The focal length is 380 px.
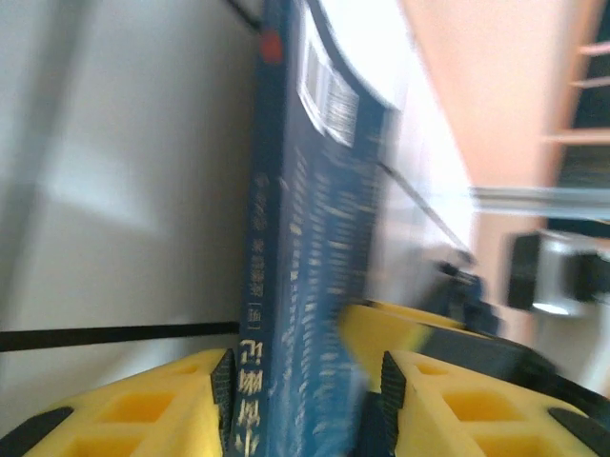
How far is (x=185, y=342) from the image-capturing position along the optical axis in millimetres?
111

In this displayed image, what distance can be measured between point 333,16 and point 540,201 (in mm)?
671

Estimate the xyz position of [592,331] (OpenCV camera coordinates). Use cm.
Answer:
(13.7, 4.8, 17.7)

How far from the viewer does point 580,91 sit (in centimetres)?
36.3

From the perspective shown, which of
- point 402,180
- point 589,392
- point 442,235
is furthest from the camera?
point 442,235

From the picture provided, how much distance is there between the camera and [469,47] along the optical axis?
0.314 metres

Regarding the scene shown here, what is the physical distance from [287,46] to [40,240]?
0.084 meters

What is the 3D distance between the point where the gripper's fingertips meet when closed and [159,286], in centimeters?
4.5

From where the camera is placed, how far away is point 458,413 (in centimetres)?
7.0

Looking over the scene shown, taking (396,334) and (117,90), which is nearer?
(117,90)

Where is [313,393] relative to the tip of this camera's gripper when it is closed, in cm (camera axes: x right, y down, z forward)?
(0.3, 3.5, 6.5)

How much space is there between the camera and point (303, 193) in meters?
0.135

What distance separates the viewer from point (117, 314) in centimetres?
9.1

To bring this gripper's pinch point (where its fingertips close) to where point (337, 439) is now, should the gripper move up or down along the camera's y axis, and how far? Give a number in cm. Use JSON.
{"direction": "down", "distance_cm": 7.4}

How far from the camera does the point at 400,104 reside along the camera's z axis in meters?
0.258

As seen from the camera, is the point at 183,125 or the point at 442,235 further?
the point at 442,235

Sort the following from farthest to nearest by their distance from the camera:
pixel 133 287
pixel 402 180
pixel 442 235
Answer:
1. pixel 442 235
2. pixel 402 180
3. pixel 133 287

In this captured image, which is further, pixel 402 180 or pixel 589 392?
pixel 402 180

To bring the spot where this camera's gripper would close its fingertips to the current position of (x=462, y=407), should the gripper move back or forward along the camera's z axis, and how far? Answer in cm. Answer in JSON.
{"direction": "back", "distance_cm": 2.2}

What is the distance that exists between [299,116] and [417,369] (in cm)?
8.5

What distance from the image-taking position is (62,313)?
0.080 meters

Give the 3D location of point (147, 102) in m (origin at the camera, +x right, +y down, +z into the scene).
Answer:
(-0.038, -0.032, 0.092)

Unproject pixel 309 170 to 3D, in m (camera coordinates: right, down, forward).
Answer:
(0.002, -0.022, 0.139)

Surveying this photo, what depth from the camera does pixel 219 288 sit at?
0.121m

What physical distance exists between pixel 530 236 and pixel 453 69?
0.216 meters

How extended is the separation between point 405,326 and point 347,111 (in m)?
0.097
